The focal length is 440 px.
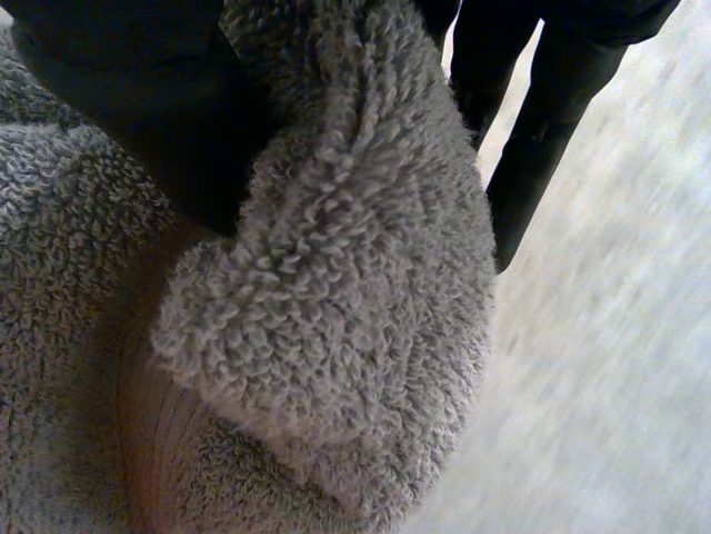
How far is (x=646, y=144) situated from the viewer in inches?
21.48

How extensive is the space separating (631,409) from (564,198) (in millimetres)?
248

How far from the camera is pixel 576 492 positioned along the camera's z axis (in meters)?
0.452

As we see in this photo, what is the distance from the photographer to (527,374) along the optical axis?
0.473 m

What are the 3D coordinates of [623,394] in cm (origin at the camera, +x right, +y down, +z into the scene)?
(30.0, 14.4, 47.9)

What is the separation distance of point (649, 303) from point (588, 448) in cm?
18.3

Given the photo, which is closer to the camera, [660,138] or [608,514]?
[608,514]

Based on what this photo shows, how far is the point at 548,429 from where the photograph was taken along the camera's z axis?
0.462 metres

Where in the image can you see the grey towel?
(334, 289)

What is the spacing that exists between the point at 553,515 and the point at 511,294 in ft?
0.757

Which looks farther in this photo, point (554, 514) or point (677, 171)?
point (677, 171)

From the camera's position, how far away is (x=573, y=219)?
20.28 inches

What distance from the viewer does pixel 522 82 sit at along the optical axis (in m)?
0.544

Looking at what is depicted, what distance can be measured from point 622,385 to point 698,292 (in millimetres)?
153

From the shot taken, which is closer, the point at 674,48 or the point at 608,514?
the point at 608,514

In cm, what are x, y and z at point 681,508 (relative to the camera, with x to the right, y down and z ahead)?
(34.9, 25.9, 45.9)

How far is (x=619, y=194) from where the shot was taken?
52.8cm

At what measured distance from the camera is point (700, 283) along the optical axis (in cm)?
51.5
